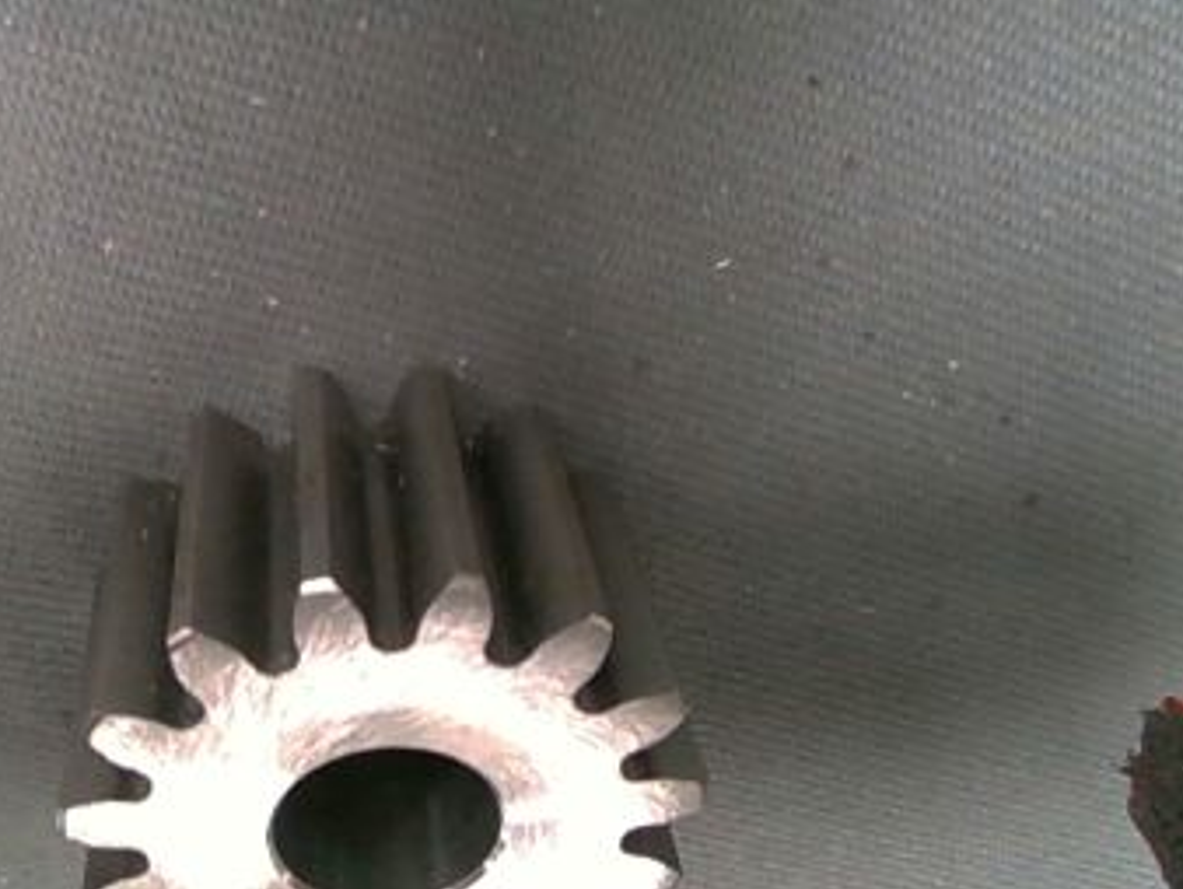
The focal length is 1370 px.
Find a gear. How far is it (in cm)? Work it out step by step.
Position in the image: (428, 827)
Edge pixels: (65, 806), (643, 606)
Size in the image = sqrt((643 - 65)**2 + (806 - 606)**2) = 612 px
Physical size ~ 3.9 cm
Distance = focal length * physical size / size in the image = 1370 * 3.9 / 612 = 8.7 cm
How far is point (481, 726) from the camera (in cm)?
8.3
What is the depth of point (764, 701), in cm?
11.9
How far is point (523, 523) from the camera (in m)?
0.09
